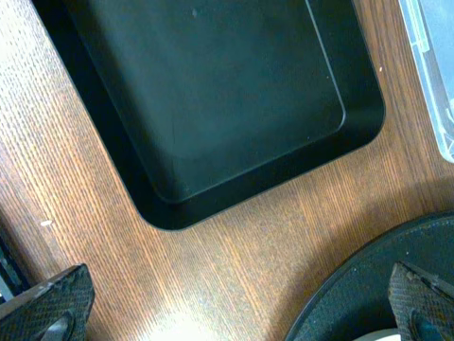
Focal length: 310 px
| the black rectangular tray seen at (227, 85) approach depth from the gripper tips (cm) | 17.2 |
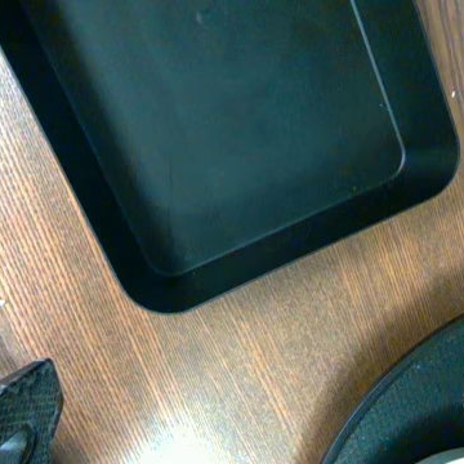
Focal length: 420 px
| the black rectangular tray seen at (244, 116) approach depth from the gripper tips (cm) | 17.2 |
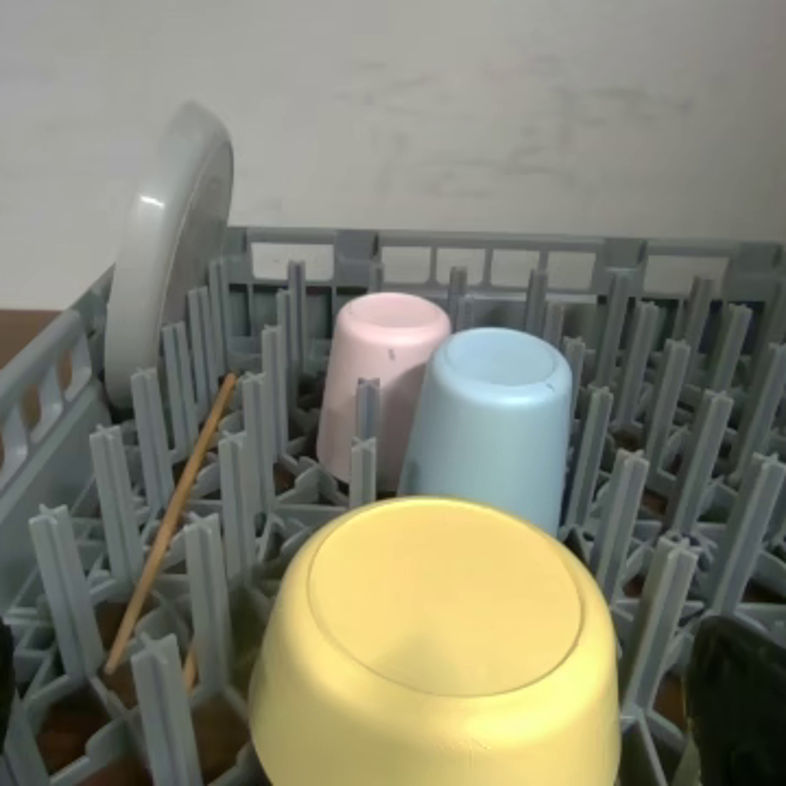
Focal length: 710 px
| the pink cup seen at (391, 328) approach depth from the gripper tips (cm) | 25.2 |
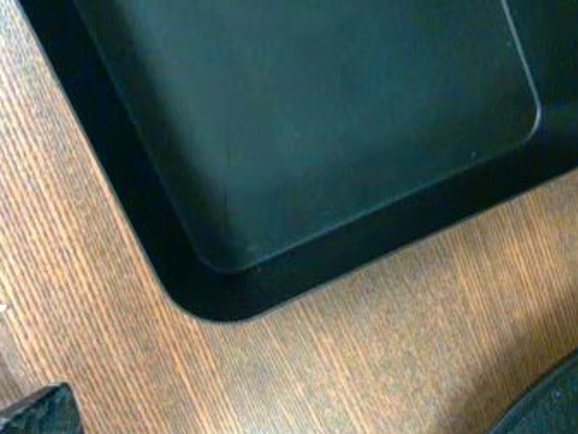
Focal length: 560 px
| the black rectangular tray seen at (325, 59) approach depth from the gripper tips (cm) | 17.2 |
